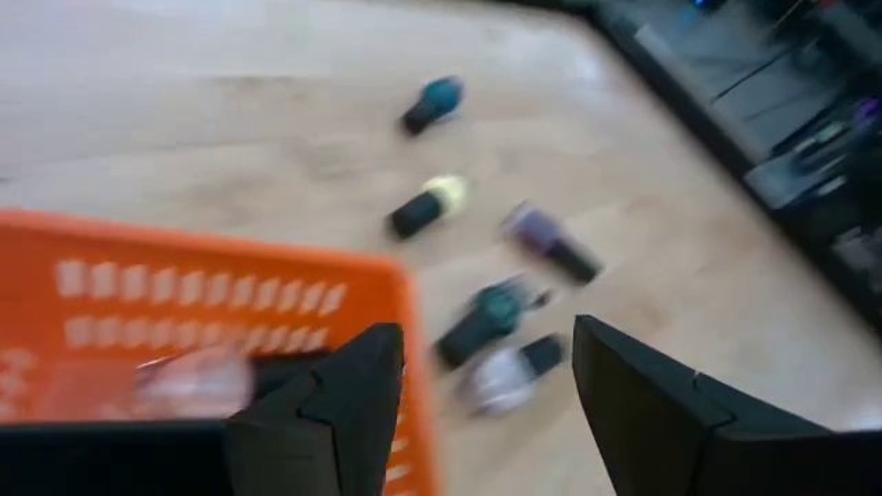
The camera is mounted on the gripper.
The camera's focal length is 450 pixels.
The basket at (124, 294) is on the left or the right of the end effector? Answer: left
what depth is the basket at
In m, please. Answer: 0.129m
